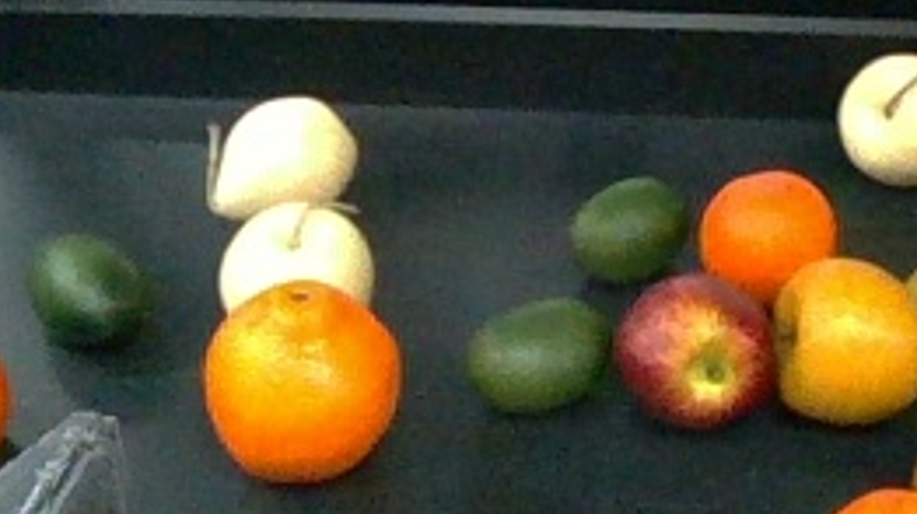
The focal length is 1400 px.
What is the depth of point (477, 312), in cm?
81.7
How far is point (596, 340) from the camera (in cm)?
75.3
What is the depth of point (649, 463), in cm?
70.6
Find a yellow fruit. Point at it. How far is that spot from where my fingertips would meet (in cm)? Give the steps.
Where the fingertips would meet: pixel (677, 469), depth ≈ 10.0 cm
Yellow fruit: pixel (852, 323), depth ≈ 72.2 cm
Ahead = object depth − fingertip depth = 72.2 − 10.0 = 62.2 cm
Right of the fingertips ≈ 13.9 cm
Down from the fingertips ≈ 6.4 cm
Straight-line distance = √(ahead² + right² + down²) = √(62.2² + 13.9² + 6.4²) = 64.1 cm
